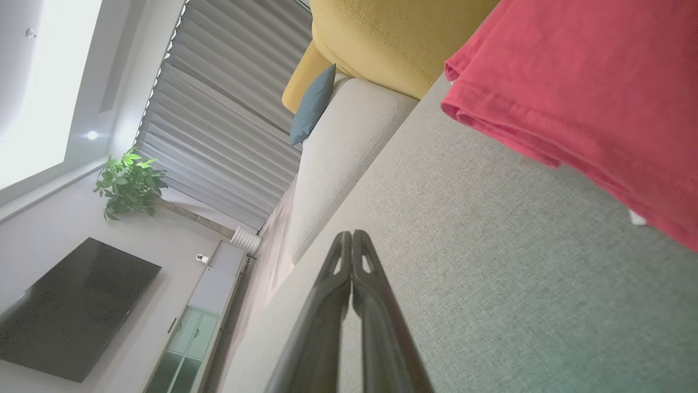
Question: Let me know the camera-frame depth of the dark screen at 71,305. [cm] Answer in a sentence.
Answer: From the lens, the dark screen at 71,305 is about 203.6 cm away.

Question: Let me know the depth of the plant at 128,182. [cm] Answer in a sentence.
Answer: From the lens, the plant at 128,182 is about 297.2 cm away.

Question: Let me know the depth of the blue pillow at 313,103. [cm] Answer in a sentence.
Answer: From the lens, the blue pillow at 313,103 is about 166.3 cm away.

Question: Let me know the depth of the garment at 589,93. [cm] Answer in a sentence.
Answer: From the lens, the garment at 589,93 is about 11.0 cm away.

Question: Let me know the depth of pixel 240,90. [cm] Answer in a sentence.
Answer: From the lens, pixel 240,90 is about 342.1 cm away.

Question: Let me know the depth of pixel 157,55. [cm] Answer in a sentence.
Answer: From the lens, pixel 157,55 is about 313.7 cm away.

